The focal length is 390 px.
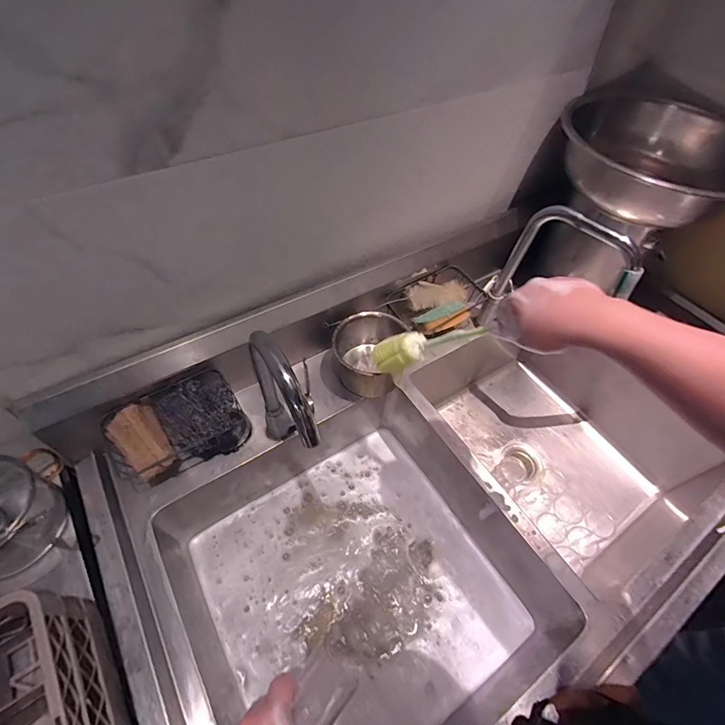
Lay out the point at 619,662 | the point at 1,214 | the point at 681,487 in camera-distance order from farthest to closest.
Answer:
1. the point at 681,487
2. the point at 619,662
3. the point at 1,214

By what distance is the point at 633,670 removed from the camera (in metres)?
0.560

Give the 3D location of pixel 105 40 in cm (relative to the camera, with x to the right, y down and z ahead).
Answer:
(-24.9, -31.2, 37.4)

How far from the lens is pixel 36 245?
45.0 cm

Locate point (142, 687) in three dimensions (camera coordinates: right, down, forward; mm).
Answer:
(-286, 422, 502)

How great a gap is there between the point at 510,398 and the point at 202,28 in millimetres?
1089

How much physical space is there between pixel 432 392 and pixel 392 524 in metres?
0.454

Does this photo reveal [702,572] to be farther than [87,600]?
Yes

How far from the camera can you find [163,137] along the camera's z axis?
0.449 meters

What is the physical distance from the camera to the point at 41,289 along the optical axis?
0.485 metres

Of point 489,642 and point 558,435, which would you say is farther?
point 558,435

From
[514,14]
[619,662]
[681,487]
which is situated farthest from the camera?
[681,487]

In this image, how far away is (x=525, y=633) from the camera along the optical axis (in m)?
0.736

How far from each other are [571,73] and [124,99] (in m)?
0.883

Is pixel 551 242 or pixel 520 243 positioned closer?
pixel 520 243

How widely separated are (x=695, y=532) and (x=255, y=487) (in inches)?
33.55

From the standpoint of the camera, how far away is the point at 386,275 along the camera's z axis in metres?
0.830

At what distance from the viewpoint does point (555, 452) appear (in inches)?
42.62

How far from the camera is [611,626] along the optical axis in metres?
0.584

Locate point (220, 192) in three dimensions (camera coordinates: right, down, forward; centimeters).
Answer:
(-20.3, -24.4, 55.3)

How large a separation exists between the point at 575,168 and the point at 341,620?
1.019m

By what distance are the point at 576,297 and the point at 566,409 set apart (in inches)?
34.91

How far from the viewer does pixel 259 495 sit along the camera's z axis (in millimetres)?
874
